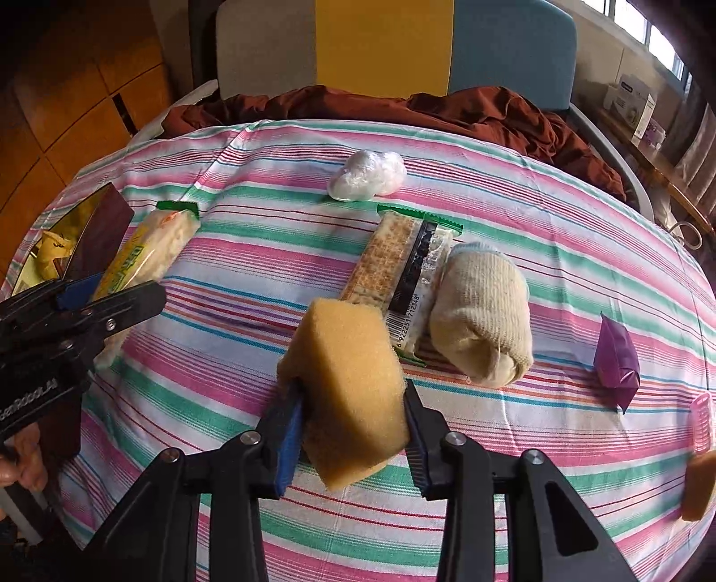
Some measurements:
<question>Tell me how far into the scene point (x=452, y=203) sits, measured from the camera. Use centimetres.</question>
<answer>20.4 cm.</answer>
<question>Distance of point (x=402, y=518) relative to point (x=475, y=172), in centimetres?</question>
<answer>About 28.5 cm apart.</answer>
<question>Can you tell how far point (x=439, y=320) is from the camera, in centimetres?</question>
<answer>Approximately 12.9 cm.</answer>
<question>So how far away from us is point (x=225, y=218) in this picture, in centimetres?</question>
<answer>That's 20.6 cm.</answer>
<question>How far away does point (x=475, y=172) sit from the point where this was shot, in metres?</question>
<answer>I'd say 0.224 m.</answer>
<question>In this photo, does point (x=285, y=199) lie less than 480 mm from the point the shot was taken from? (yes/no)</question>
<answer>yes</answer>
